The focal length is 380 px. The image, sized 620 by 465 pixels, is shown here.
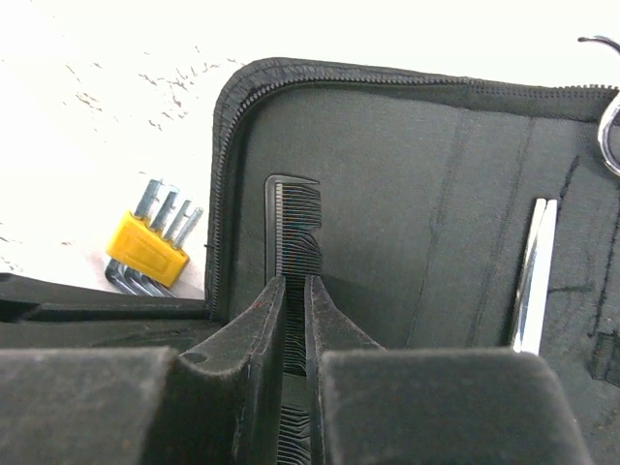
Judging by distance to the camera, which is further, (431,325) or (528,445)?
(431,325)

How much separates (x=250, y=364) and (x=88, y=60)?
15.6cm

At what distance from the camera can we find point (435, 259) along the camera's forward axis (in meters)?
0.141

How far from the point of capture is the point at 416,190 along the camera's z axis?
0.136 metres

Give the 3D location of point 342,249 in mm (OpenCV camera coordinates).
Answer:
(12, 6, 148)

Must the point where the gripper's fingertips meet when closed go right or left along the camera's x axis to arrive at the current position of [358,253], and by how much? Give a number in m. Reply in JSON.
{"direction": "right", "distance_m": 0.024}

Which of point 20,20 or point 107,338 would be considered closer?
point 107,338

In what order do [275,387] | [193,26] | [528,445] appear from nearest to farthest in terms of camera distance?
[528,445] < [275,387] < [193,26]

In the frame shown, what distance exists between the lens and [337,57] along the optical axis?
133mm

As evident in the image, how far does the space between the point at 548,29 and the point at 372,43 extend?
0.054 metres

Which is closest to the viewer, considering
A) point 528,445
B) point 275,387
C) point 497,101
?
point 528,445

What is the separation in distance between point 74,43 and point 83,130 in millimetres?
35

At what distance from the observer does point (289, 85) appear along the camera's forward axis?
0.135m

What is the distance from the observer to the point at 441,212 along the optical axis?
136 millimetres

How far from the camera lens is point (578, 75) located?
11.7cm

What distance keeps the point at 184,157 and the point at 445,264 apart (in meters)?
0.112

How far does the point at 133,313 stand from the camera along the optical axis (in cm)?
13.9

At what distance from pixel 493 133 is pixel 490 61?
0.075ft

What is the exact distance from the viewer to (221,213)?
15.1cm

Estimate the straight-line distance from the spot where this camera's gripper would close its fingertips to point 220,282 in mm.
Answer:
33

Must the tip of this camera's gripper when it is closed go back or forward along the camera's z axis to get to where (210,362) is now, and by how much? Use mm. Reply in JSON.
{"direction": "back", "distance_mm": 80}

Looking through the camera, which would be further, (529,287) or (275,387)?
(529,287)

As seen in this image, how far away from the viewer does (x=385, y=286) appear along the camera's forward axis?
14.8 centimetres

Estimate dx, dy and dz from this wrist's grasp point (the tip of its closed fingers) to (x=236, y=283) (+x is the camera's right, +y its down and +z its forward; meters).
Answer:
(-0.026, 0.001, 0.013)

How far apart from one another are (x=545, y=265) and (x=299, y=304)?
89 mm

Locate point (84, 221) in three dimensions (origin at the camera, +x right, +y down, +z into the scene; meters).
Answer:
(-0.108, -0.006, 0.179)

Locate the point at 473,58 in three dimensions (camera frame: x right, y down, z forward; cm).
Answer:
(5.2, -5.7, 12.3)
